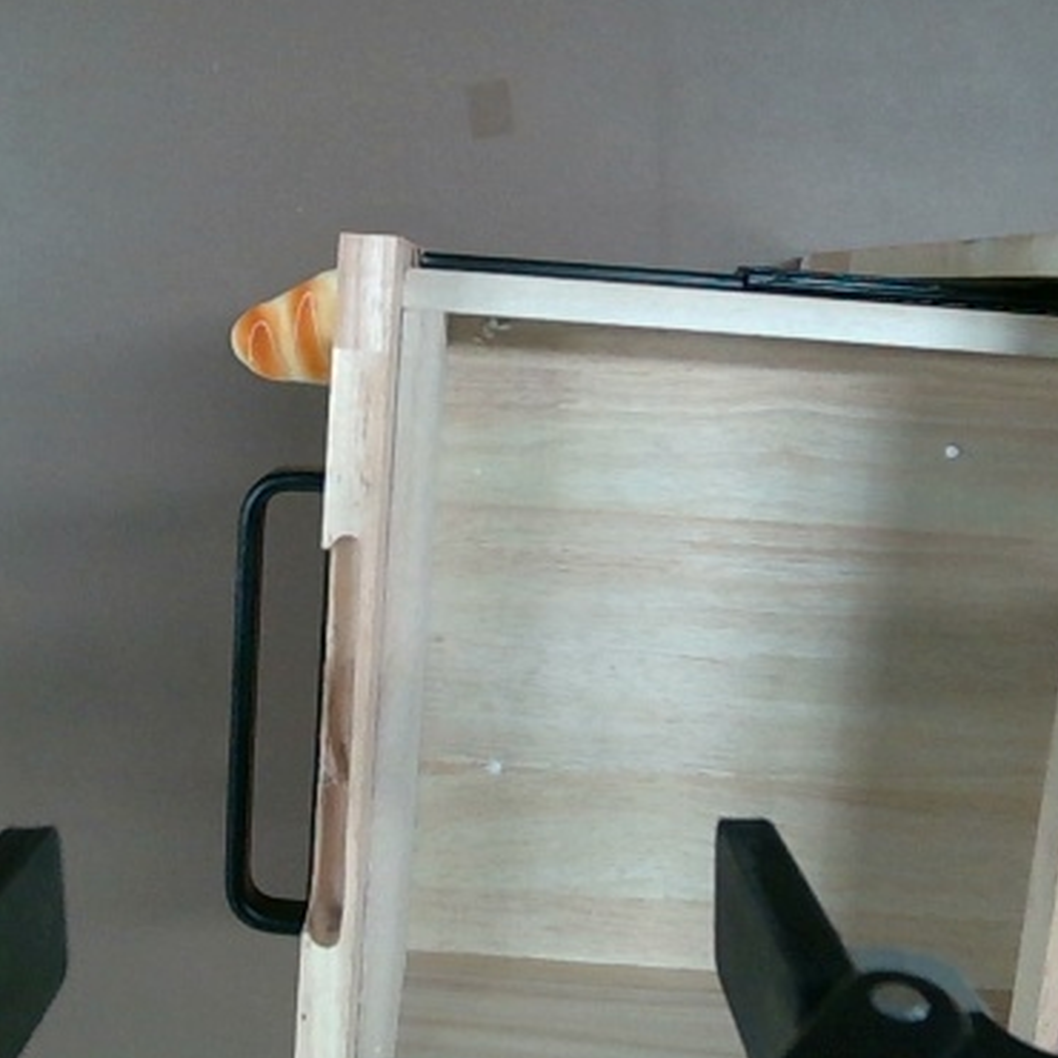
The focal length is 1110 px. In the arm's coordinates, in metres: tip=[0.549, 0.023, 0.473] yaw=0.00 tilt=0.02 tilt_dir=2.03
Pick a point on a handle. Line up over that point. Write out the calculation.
Handle: pixel (261, 910)
Spot straight below the gripper: (432, 493)
Offset right in the image ~ -0.062 m
Offset up in the image ~ -0.147 m
Image right, in the arm's axes = (cos(yaw), sin(yaw)) = (cos(0.00), sin(0.00)) = (1.000, 0.000)
Image up, in the arm's axes = (-sin(yaw), cos(yaw)) = (0.000, 1.000)
Move = offset right * image right + offset up * image up = -0.062 * (1.000, 0.000) + (-0.147) * (0.000, 1.000) = (-0.062, -0.147) m
Target = tip + move = (0.549, 0.023) + (-0.062, -0.147) = (0.487, -0.124) m
Distance to move = sqrt((-0.062)**2 + (-0.147)**2) = 0.160 m
Lined up before the move (within 0.02 m)? 0.160 >= 0.02, so no
